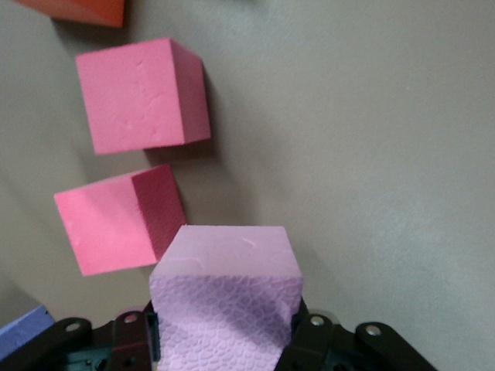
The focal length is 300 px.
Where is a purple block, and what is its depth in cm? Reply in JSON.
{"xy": [26, 328], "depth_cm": 27.5}
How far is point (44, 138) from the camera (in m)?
0.256
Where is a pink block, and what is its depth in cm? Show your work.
Position in the image: (122, 220)
Endpoints: (111, 178), (136, 266)
Size in the image = sqrt((136 - 111)^2 + (266 - 178)^2) = 91 px
True size ≈ 6.1 cm
Depth = focal length * true size / size in the image = 300 * 6.1 / 91 = 20.1 cm
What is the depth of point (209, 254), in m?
0.131
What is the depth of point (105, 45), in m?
0.231
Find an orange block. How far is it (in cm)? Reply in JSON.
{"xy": [98, 11], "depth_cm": 19.8}
